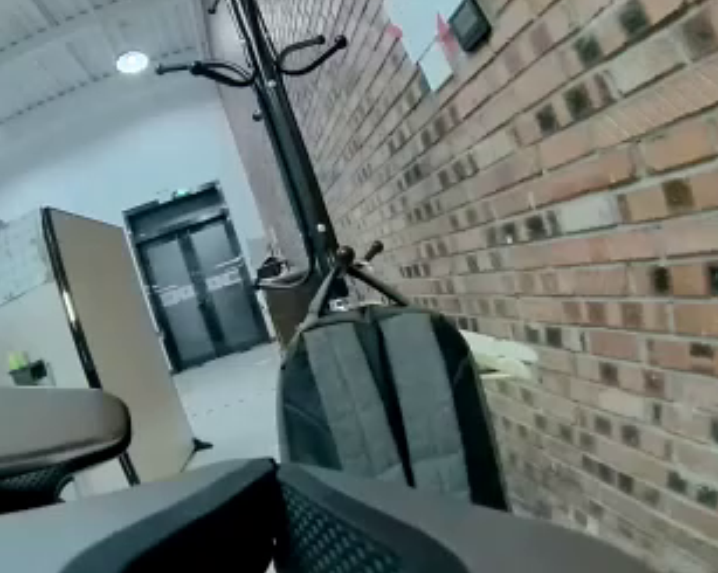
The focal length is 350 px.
Between pixel column 298, row 412 and the backpack at column 391, row 396, how far is it? No need to be exact. Answer in a sentence. -> My estimate is 11 centimeters.
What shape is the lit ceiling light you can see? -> Round, looking like an oval
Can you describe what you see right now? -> I see an indoor space, tilted in my view, with a bag hanging on a coat stand beside a brick wall, a partition panel on the left and dark double doors in the background.
How far away from the viewer does the backpack at column 391, row 396 sit? No need to be exact. Answer in a sentence. -> It's about 40 centimeters away.
How far back from the lens is pixel column 445, row 174? No need to be exact. Tell me briefly. -> 91 centimeters, roughly.
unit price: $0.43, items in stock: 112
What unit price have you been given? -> $0.43
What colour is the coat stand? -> The coat stand is black.
